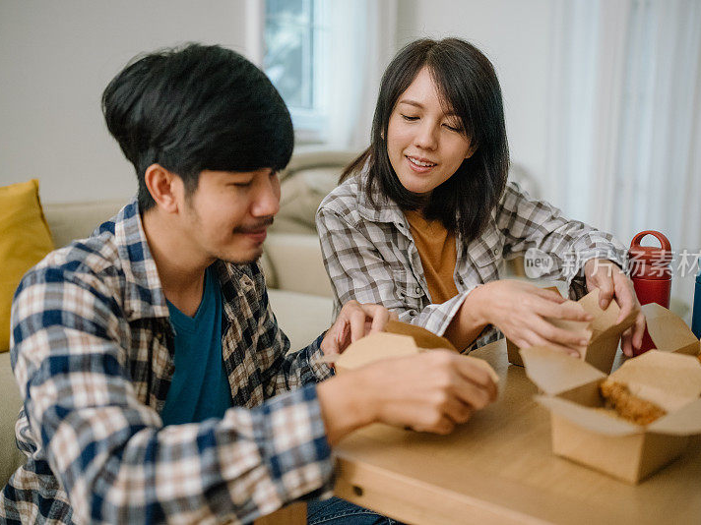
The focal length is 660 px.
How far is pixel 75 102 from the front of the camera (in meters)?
2.43

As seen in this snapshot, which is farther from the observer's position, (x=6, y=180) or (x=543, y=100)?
(x=543, y=100)

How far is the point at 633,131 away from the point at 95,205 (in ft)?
8.62

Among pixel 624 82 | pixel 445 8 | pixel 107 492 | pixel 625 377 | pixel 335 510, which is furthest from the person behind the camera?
pixel 445 8

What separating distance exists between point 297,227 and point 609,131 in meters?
1.70

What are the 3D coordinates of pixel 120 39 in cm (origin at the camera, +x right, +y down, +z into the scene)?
(-90, -87, 256)

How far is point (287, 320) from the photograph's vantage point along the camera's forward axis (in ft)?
7.37

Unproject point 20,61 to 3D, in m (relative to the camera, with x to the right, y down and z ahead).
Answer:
(-1.13, -0.69, 2.24)

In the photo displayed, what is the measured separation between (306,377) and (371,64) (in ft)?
10.0

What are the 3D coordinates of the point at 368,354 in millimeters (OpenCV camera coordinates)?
(21, 109, 775)

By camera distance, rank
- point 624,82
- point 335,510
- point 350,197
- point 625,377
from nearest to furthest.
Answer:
1. point 625,377
2. point 335,510
3. point 350,197
4. point 624,82

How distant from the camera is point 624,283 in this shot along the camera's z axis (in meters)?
1.15

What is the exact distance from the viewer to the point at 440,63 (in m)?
1.39

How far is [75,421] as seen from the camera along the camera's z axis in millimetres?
636

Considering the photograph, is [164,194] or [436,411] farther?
[164,194]

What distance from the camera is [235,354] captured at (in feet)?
3.56

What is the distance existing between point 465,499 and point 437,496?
30mm

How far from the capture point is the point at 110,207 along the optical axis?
2289 millimetres

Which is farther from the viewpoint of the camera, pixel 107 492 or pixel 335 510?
pixel 335 510

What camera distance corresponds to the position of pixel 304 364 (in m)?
1.14

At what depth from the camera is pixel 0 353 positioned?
179 centimetres

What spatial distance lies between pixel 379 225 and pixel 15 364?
0.84 metres

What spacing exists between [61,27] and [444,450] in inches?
88.8
